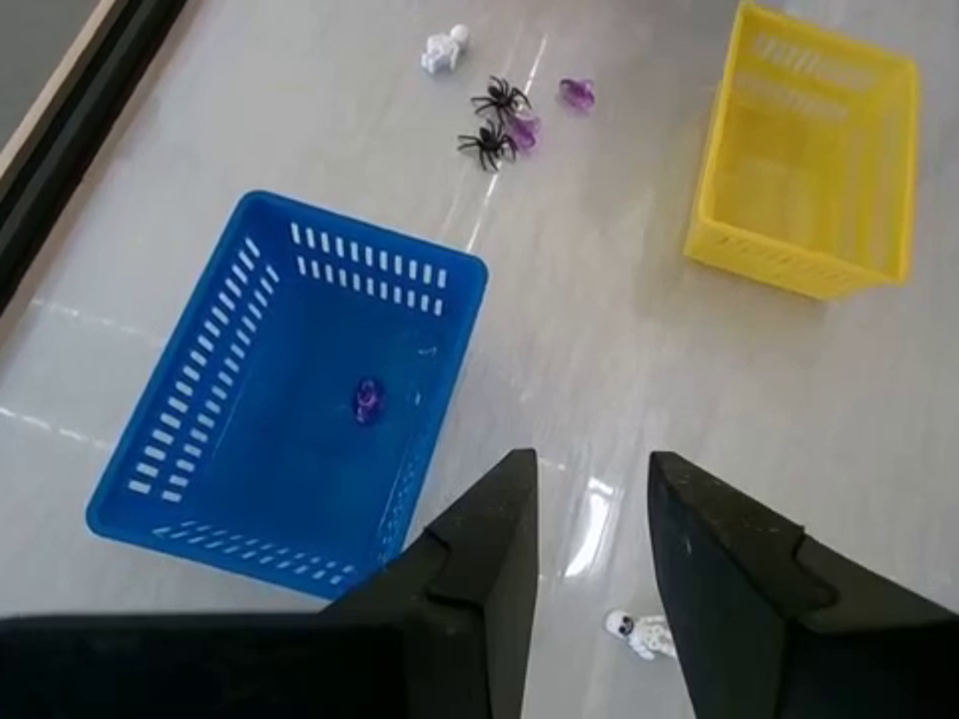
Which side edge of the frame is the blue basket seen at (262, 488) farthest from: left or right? right
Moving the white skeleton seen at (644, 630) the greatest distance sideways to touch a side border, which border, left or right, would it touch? left
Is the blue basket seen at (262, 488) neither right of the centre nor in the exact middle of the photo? yes
